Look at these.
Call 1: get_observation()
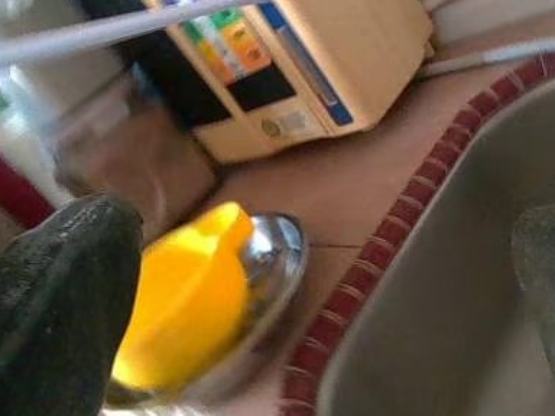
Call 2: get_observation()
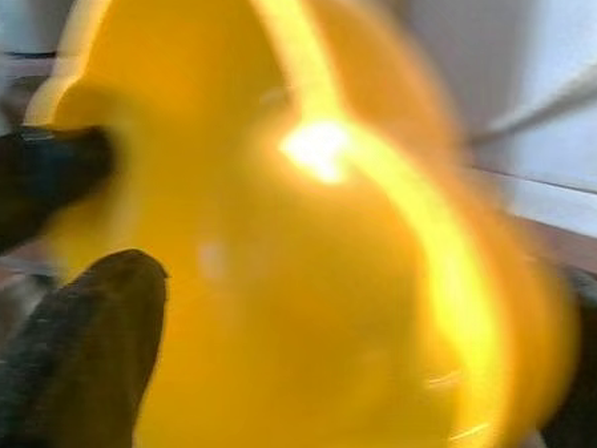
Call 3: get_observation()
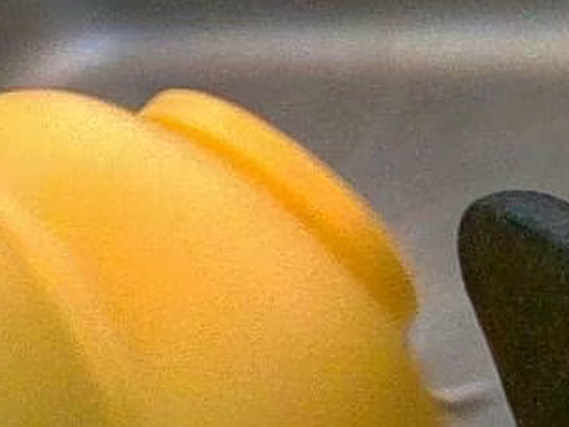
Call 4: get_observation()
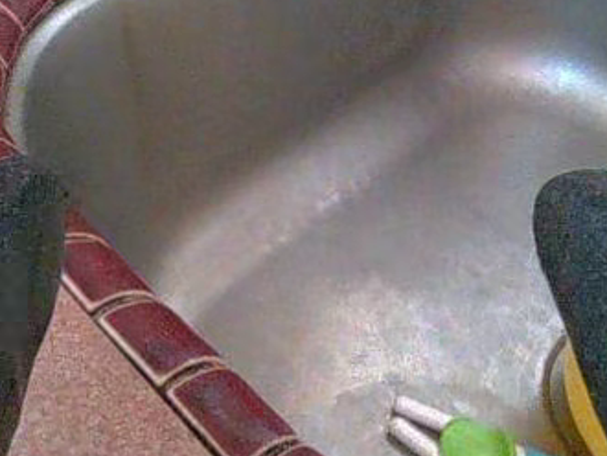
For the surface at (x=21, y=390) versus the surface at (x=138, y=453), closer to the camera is the surface at (x=21, y=390).
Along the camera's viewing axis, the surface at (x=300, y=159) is 35.0 centimetres out.
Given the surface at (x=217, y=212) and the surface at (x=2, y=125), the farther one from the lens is the surface at (x=217, y=212).
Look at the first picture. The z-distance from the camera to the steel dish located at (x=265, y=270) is 34.1 centimetres.
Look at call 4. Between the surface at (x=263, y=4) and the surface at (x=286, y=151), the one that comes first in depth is the surface at (x=263, y=4).
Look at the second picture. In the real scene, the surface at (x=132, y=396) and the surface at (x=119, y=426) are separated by 0.7 centimetres, point to point.
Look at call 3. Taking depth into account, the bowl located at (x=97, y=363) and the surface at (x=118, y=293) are 0.8 centimetres apart.
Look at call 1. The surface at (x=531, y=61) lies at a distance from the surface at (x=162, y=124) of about 32.6 centimetres.
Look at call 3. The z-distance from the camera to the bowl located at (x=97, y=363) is 6.6 centimetres.
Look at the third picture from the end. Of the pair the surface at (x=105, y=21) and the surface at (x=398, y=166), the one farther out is the surface at (x=105, y=21).
